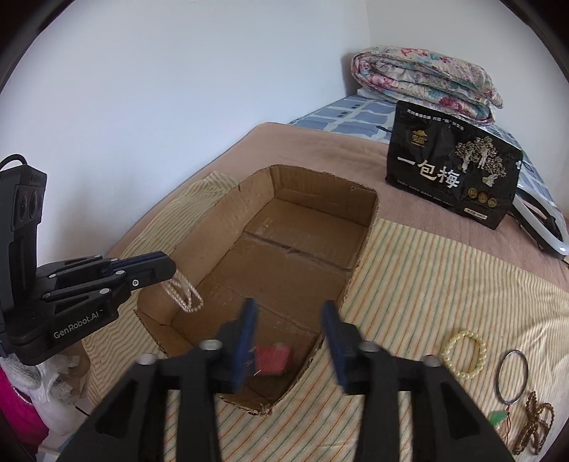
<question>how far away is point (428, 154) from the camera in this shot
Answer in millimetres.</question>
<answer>Around 266 mm.</answer>
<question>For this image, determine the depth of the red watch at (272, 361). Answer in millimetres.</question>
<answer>Around 173 mm.</answer>
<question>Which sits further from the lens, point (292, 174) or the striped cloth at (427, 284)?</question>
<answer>Point (292, 174).</answer>
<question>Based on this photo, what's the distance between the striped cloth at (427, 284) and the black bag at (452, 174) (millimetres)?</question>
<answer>Around 189 mm.</answer>
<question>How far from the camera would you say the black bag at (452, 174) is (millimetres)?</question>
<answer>Around 256 mm.</answer>
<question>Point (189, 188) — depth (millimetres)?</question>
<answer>Around 404 mm.</answer>
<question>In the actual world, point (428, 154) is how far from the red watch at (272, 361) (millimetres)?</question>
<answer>Around 352 mm.</answer>
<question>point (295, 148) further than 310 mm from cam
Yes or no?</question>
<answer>Yes.</answer>
